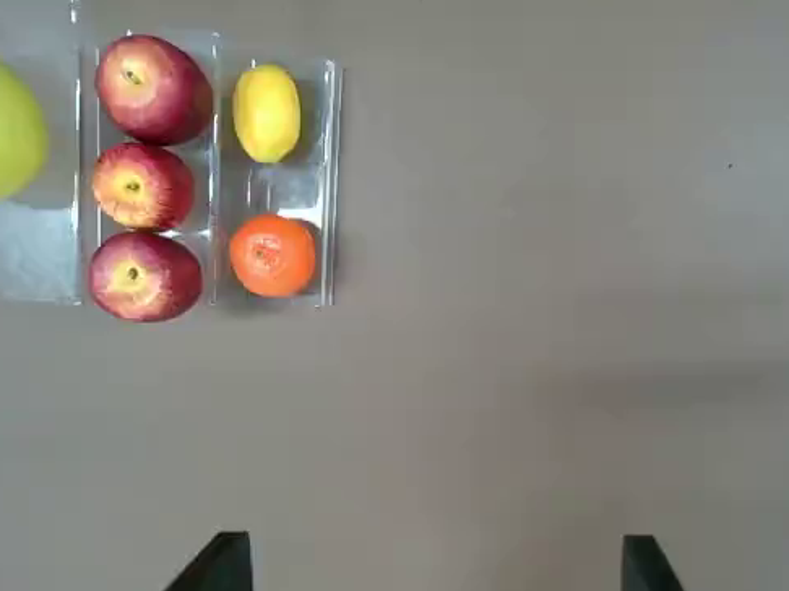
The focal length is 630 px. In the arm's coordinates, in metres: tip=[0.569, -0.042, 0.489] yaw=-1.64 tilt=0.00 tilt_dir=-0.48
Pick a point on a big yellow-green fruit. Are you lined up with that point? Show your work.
Big yellow-green fruit: pixel (0, 135)
Going straight down, the gripper lands at: (473, 330)
Error right in the picture ~ -0.309 m
Error up in the picture ~ 0.153 m
Picture right, in the arm's axes = (cos(yaw), sin(yaw)) = (cos(-1.64), sin(-1.64)) = (-0.069, -0.998)
Picture up, in the arm's axes = (-sin(yaw), cos(yaw)) = (0.998, -0.069)
Move = error right * picture right + error up * picture up = -0.309 * (-0.069, -0.998) + 0.153 * (0.998, -0.069) = (0.174, 0.298) m
Goal = tip + move = (0.569, -0.042) + (0.174, 0.298) = (0.743, 0.256) m
Length of the move = sqrt(0.174**2 + 0.298**2) = 0.345 m
Lined up (within 0.02 m)? 0.345 >= 0.02, so no
